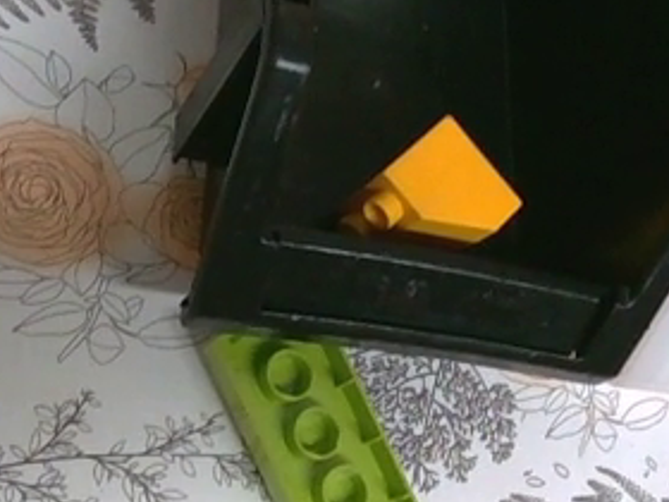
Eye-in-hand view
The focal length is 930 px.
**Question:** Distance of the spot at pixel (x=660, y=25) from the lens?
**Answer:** 24.6 centimeters.

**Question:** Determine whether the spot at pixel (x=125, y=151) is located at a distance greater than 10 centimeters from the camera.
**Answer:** Yes.

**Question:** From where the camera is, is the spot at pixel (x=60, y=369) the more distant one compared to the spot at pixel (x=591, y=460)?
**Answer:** No.

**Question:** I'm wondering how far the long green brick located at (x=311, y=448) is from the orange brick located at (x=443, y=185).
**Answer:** 7.5 centimeters.

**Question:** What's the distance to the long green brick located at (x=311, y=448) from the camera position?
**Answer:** 23.2 centimeters.

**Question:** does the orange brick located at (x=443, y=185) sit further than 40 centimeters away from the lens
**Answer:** No.

